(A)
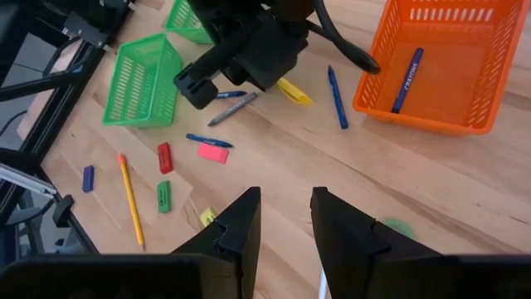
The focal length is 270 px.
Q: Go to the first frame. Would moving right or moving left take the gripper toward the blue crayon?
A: right
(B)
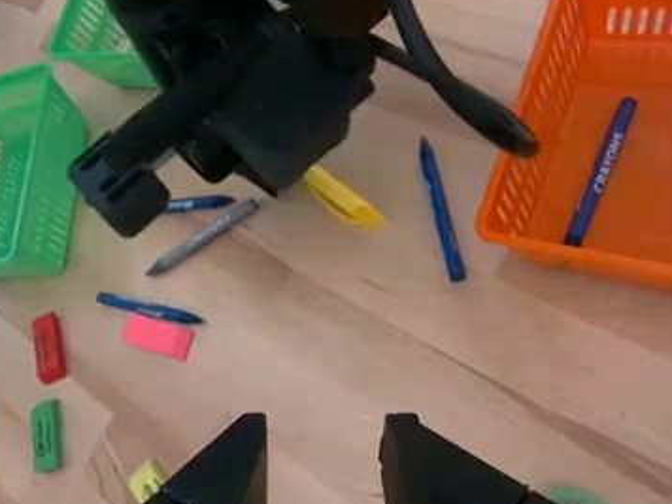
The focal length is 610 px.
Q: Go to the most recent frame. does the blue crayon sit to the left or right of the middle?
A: right
